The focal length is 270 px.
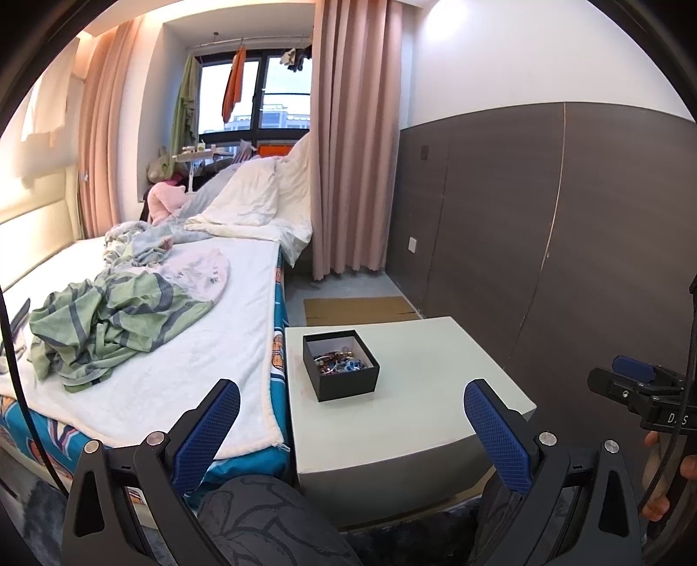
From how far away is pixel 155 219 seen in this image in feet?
4.78

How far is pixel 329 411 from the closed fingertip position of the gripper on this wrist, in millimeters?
311

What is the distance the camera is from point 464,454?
387 mm

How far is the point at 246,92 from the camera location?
2.04 meters

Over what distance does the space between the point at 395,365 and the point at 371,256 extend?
1.63 m

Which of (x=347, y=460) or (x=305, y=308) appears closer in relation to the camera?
(x=347, y=460)

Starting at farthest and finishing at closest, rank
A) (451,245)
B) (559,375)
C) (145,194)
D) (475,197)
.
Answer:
(145,194) → (451,245) → (475,197) → (559,375)

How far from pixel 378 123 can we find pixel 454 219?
99.3 centimetres

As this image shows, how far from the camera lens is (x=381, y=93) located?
58.89 inches

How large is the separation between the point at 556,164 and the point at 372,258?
157.7cm

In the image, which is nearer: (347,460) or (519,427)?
(519,427)

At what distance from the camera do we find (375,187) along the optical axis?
183.4 centimetres

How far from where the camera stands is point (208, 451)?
0.257 feet

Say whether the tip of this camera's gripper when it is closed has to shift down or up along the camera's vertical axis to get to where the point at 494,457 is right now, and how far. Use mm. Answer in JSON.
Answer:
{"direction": "down", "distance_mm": 23}

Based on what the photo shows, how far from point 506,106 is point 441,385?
1.10 meters

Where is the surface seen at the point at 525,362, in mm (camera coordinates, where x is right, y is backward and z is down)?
(642, -812, 218)

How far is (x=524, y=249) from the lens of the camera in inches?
31.98

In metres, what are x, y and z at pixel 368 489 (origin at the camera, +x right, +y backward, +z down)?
(0.030, -0.359, 0.303)

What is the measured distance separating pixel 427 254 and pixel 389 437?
1.34 metres

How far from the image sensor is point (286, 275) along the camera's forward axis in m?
2.04

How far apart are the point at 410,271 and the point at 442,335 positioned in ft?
3.94

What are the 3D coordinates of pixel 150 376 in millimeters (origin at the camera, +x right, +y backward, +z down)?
(-387, -400, 143)

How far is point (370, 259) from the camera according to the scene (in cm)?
209.7

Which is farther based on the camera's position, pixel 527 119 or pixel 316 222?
pixel 316 222

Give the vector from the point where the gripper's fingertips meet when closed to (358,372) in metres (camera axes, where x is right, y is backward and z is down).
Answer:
(0.014, -0.290, 0.078)

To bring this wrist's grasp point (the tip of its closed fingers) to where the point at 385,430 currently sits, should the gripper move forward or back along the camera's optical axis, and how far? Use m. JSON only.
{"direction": "forward", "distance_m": 0.247}

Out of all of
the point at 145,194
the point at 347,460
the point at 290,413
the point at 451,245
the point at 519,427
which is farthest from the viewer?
the point at 145,194
